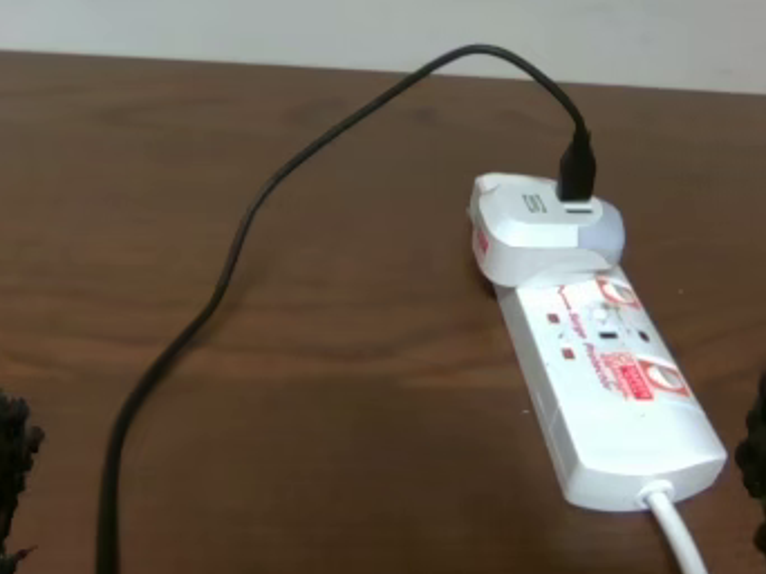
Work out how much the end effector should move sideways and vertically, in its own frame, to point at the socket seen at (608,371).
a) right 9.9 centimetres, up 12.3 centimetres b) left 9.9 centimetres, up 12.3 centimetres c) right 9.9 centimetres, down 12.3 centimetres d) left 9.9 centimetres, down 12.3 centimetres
c)

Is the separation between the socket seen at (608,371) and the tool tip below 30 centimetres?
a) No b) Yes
b)

